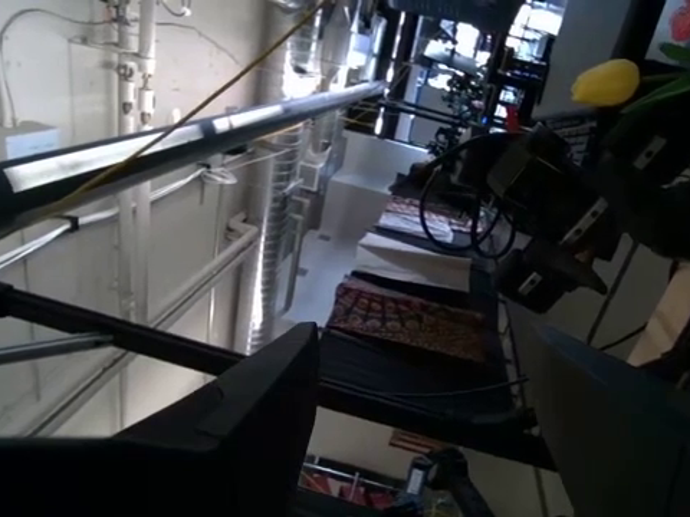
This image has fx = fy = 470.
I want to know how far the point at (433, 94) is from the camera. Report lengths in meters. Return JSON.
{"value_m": 5.060}
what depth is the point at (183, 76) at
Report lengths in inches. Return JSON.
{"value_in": 136.0}
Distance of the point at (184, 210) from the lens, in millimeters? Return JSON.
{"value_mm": 3907}
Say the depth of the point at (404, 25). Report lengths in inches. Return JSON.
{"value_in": 206.5}
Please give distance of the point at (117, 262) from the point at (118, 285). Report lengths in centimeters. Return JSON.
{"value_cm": 15.4}
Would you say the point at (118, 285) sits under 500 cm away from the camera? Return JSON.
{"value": true}
